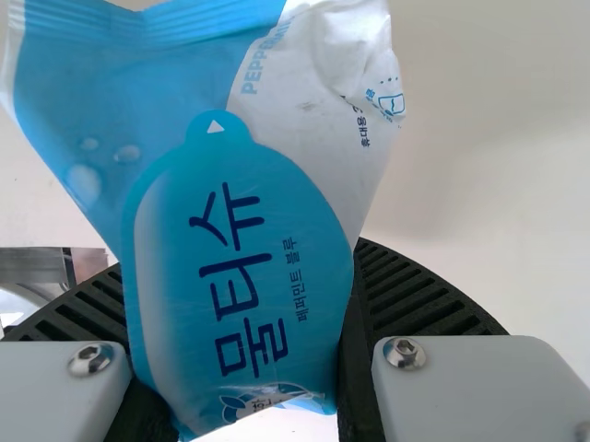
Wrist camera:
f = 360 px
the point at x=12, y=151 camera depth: 186 millimetres
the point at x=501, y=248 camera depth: 187 millimetres
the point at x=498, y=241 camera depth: 187 millimetres
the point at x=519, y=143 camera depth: 175 millimetres
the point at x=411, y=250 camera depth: 189 millimetres
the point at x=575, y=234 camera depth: 184 millimetres
